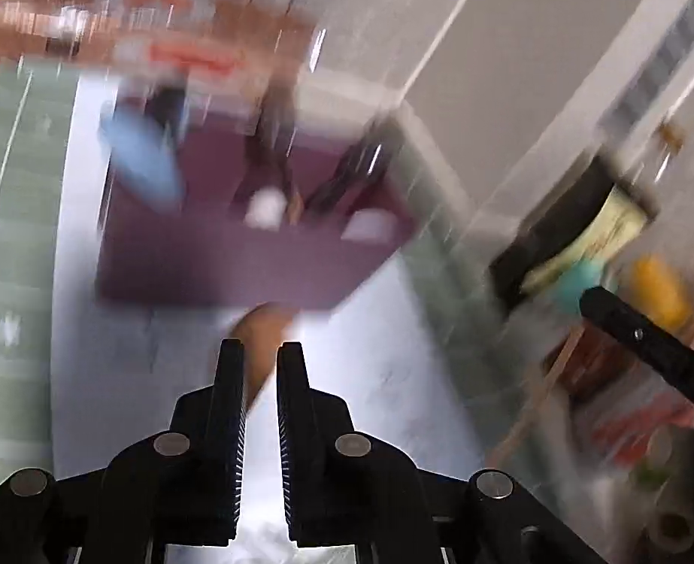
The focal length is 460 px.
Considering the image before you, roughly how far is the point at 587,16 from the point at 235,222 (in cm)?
36.6

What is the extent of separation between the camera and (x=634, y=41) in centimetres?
31.7

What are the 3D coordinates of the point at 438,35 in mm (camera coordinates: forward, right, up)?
(488, 120, 285)

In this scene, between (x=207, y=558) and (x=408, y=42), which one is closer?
(x=207, y=558)

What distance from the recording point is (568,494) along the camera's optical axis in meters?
0.385

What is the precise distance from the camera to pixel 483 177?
452 millimetres

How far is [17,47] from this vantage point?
30.7cm

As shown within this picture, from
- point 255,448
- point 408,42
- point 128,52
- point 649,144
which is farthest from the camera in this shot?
point 408,42

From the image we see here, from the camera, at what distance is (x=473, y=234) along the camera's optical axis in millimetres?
462

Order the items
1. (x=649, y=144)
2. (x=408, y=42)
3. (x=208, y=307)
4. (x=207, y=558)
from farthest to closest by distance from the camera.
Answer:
(x=408, y=42), (x=649, y=144), (x=208, y=307), (x=207, y=558)

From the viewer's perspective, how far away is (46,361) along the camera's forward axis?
0.724ft

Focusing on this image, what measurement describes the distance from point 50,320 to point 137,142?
4.89 inches

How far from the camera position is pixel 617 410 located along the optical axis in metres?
0.399

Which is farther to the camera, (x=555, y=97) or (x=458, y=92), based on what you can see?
(x=458, y=92)

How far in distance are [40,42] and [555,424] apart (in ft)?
2.073

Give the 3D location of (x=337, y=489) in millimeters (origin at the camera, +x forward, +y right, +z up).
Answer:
(76, 0, -37)

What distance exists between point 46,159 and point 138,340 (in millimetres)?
168

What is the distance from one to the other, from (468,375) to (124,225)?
31.4 cm

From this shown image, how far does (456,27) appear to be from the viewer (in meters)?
0.468

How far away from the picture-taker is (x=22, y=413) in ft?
0.644

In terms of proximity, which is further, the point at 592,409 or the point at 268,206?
the point at 592,409

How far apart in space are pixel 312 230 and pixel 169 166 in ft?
0.274

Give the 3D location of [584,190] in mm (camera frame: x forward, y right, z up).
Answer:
(418, 244, 83)
